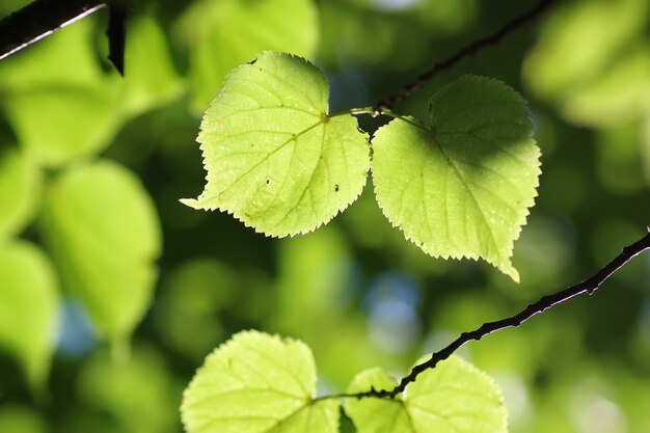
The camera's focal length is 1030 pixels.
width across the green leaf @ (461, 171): 5.3 cm
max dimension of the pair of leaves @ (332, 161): 10.9 cm
